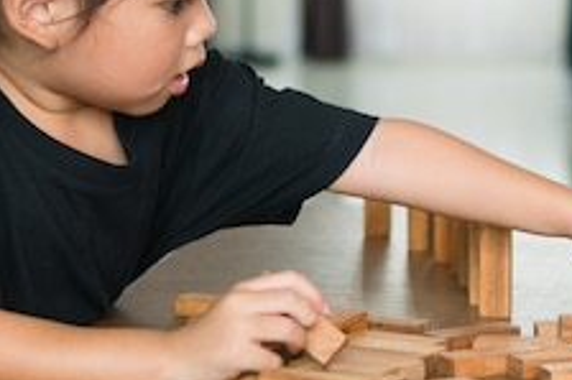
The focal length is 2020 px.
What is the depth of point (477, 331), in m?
1.158
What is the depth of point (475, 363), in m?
1.071
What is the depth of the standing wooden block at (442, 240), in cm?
148.2
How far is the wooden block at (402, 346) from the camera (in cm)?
112.1
